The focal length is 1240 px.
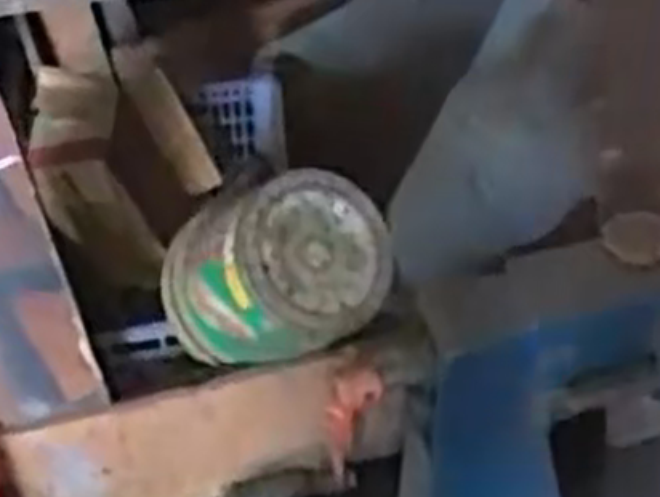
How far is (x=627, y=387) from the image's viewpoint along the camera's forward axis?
1170mm

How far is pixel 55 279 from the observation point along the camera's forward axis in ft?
3.881

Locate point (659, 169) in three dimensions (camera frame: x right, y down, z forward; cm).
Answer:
(33.1, -7.9, 123.7)

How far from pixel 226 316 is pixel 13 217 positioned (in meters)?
0.245

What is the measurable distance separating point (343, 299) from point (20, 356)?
1.084 feet

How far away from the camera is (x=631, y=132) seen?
1.210 meters

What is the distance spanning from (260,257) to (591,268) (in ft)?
1.069

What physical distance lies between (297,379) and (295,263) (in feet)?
0.461

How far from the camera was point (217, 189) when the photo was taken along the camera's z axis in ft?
5.544

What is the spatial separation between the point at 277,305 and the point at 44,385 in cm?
26.3

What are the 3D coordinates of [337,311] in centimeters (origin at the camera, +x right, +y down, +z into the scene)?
(0.8, 6.3, 126.7)

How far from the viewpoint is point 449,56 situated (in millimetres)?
1727

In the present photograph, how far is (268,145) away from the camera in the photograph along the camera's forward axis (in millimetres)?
1720

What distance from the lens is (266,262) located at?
1.246 m

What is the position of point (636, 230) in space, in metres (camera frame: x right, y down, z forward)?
(0.287, -0.017, 1.156)

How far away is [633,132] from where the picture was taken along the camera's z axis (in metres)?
1.212

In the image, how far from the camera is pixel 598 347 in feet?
3.763

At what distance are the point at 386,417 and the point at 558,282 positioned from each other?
298 mm
